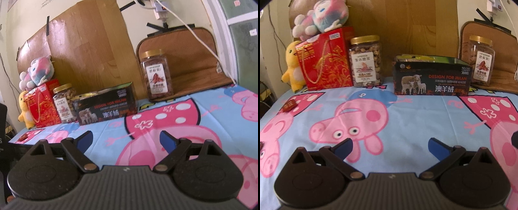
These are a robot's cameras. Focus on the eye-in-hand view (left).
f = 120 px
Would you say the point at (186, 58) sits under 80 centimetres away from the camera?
yes
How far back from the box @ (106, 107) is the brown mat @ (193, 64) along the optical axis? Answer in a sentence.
Relative to the camera, the brown mat @ (193, 64) is deeper than the box @ (106, 107) by 8.3 centimetres.
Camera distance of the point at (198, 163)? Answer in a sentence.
The point at (198, 163) lies at roughly 5.2 centimetres from the camera.
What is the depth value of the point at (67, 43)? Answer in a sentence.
The distance from the camera to the point at (67, 43) is 48.2 centimetres.
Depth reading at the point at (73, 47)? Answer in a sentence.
The distance between the camera and the point at (73, 47) comes out to 48.8 centimetres.
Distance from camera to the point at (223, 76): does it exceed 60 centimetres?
no
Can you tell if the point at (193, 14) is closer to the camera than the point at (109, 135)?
no
